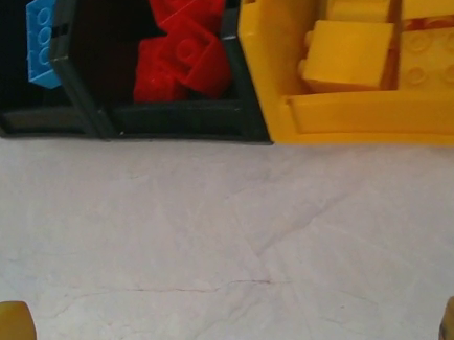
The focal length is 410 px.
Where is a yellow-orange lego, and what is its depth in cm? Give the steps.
Pixel: (346, 59)
Endpoints: (308, 56), (387, 59)
Span in pixels = √((387 - 308)² + (59 - 56)²) = 79 px
Actual span ≈ 3.9 cm
Distance = focal length · actual span / span in pixels = 410 · 3.9 / 79 = 20.2 cm
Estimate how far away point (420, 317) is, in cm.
20.4
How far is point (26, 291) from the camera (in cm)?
34.3
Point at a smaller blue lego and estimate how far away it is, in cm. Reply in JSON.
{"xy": [40, 9], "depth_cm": 32.0}
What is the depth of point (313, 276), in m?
0.232
